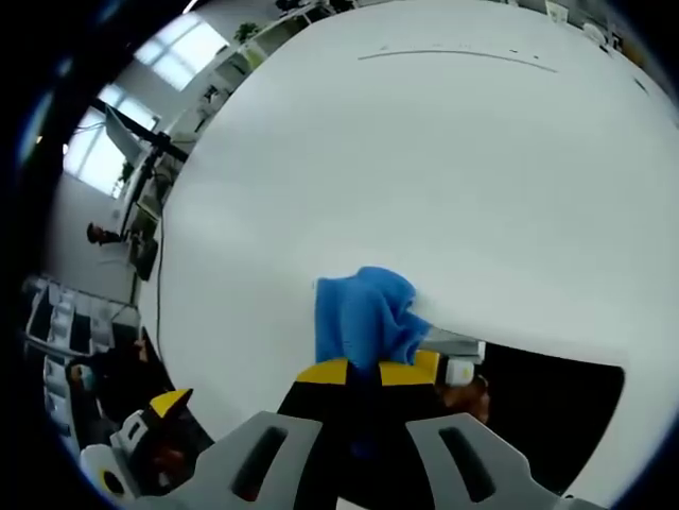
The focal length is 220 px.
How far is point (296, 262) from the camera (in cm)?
17.9
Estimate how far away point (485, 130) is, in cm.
14.3
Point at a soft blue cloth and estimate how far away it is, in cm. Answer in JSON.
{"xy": [366, 324], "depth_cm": 10.2}
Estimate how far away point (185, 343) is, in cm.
22.7
